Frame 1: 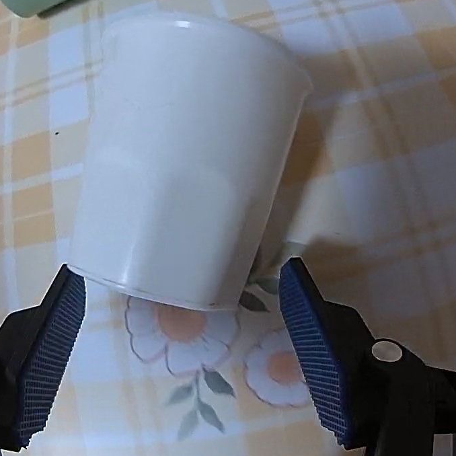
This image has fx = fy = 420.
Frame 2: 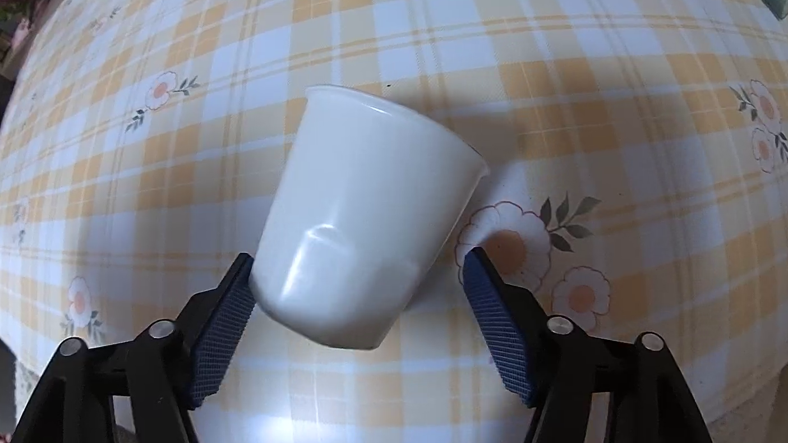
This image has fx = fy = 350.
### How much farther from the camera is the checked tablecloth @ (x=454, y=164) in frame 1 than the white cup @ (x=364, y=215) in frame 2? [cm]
3.8 centimetres

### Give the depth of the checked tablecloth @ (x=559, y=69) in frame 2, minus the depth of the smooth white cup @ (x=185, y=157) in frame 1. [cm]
4.1 centimetres

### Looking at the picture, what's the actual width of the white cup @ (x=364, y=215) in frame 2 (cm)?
5.2 centimetres

